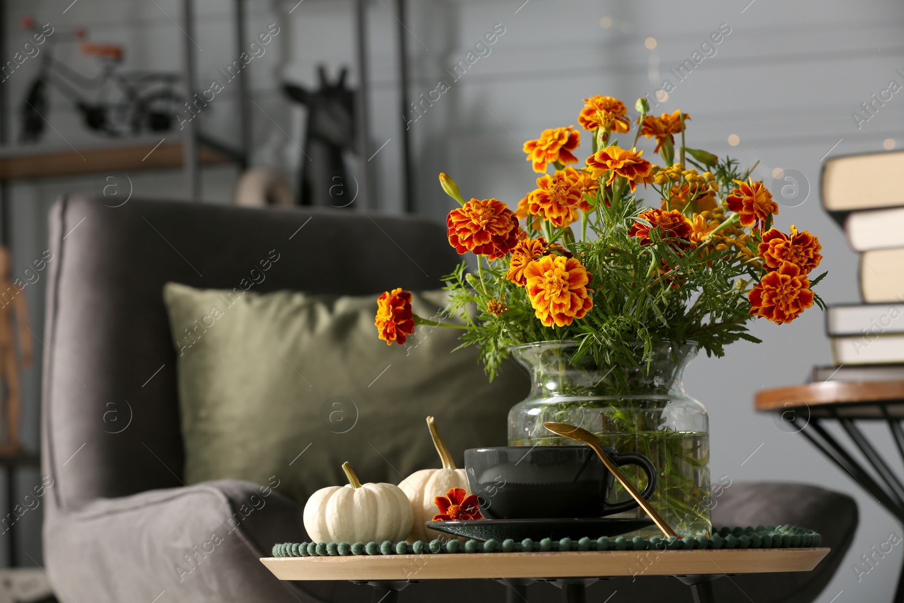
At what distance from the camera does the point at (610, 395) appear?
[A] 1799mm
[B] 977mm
[B] 977mm
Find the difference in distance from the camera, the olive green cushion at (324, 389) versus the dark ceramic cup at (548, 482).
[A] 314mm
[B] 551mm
[B] 551mm
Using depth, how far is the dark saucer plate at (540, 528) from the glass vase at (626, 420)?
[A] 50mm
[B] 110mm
[B] 110mm
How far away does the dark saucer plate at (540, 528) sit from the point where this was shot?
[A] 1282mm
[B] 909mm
[B] 909mm
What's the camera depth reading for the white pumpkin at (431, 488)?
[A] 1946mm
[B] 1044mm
[B] 1044mm
